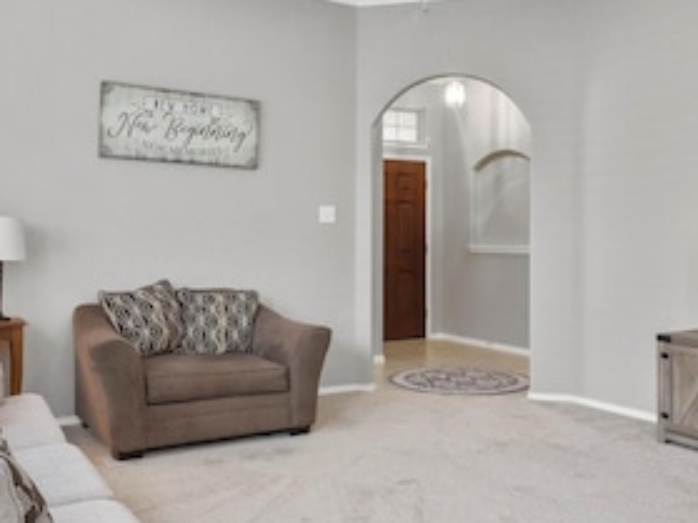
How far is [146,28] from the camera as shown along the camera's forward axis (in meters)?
5.31

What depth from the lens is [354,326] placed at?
6084mm

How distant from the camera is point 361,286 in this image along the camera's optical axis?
6.07 meters

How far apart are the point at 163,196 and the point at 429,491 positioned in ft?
8.89

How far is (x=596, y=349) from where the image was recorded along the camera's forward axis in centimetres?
548

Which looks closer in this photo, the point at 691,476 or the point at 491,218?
the point at 691,476

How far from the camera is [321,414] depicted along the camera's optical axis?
209 inches

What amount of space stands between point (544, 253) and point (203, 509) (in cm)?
317

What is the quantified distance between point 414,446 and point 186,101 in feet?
8.74

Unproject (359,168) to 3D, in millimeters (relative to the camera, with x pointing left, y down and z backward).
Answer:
(-81, -685, -6028)

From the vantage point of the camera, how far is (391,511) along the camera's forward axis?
347cm

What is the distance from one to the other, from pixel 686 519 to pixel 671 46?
115 inches

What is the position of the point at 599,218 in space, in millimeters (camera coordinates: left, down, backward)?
(-1688, -289, -5452)

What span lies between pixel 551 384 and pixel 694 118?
2.04 m

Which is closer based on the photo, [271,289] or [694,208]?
[694,208]

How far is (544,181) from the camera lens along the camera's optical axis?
5.74 metres

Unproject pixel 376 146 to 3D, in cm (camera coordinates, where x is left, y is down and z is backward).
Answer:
(-21, -86, -609)

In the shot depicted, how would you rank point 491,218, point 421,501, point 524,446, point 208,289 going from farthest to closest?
point 491,218 → point 208,289 → point 524,446 → point 421,501

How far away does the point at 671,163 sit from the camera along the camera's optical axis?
4.94m

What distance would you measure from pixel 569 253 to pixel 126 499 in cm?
333

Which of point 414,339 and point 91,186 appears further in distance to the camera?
point 414,339

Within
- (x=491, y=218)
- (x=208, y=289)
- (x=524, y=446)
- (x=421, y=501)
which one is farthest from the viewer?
(x=491, y=218)

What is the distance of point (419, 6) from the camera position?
590 cm
